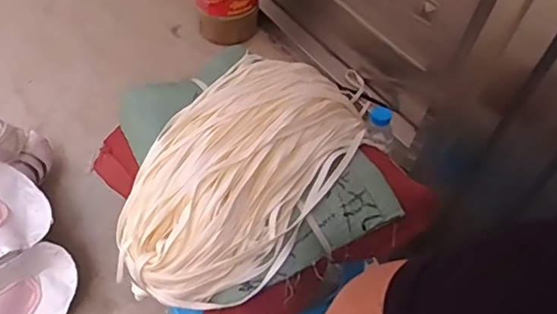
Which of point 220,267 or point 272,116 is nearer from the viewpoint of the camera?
point 220,267

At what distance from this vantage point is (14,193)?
31.67 inches

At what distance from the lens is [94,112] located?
1151 millimetres

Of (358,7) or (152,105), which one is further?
(358,7)

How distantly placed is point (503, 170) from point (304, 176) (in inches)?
15.50

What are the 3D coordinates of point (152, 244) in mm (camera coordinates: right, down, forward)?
(-143, 99, 591)

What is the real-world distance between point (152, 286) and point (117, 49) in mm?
853

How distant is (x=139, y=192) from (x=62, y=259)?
27.7cm

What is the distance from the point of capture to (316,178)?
2.124 ft

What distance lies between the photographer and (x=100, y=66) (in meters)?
1.227

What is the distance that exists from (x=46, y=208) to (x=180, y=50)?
610 mm

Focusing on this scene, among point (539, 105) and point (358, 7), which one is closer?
point (539, 105)

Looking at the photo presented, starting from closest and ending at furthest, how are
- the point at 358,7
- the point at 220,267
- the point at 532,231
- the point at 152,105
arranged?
1. the point at 532,231
2. the point at 220,267
3. the point at 152,105
4. the point at 358,7

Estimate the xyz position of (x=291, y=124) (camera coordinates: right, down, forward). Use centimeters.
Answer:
(1.3, -4.0, 65.6)

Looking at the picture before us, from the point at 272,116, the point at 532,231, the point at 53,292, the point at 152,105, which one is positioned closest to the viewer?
the point at 532,231

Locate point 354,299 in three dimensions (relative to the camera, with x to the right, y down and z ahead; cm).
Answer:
(4.2, 8.3, 33.3)

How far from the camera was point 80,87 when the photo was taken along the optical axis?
1180 millimetres

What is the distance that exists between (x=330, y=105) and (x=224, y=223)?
232 mm

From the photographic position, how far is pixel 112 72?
1.225 metres

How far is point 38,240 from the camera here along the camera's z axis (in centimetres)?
78.4

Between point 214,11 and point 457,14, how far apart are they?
1.772ft

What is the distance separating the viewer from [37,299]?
0.804 metres

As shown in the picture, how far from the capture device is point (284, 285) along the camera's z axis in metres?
0.608
